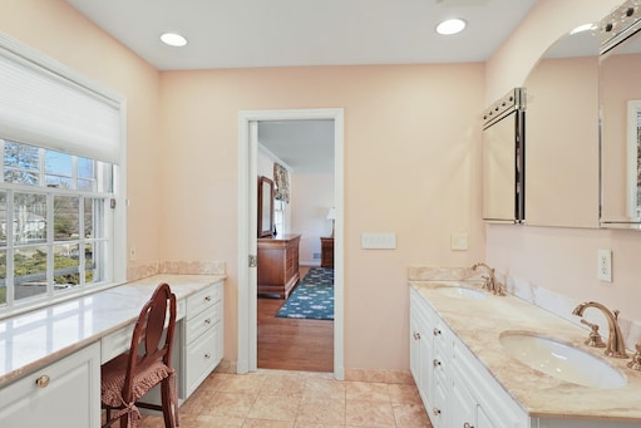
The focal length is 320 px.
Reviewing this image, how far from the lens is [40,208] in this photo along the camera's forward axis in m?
1.74

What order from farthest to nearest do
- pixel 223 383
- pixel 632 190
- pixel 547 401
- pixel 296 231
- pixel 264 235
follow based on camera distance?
1. pixel 296 231
2. pixel 264 235
3. pixel 223 383
4. pixel 632 190
5. pixel 547 401

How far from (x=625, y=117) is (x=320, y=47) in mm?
1799

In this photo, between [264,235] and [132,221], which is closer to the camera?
[132,221]

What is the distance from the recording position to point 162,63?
258 cm

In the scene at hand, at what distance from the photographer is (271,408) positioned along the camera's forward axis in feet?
7.30

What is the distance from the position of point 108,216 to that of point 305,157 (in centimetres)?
472

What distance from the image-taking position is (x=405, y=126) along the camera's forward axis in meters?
2.60

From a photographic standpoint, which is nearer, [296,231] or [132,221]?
[132,221]

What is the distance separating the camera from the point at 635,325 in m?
1.24

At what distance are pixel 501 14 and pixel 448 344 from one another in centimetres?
193

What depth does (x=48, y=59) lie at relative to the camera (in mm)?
1666

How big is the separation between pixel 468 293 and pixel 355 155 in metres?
1.34

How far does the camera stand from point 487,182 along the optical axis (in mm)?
2438

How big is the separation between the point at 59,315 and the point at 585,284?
2.53 m

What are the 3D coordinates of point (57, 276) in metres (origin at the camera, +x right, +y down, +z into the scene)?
(-1.54, 0.37, 1.83)

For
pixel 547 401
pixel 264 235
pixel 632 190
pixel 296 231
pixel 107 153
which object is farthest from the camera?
pixel 296 231

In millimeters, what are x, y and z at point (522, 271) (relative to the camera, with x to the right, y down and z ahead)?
(1242, 357, 2032)

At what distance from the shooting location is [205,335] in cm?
236

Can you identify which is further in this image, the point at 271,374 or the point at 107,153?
the point at 271,374

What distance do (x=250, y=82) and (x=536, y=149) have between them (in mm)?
2119

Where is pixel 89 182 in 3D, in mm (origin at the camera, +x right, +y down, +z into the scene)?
(-1555, -210, 2111)

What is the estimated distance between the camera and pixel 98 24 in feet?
6.61
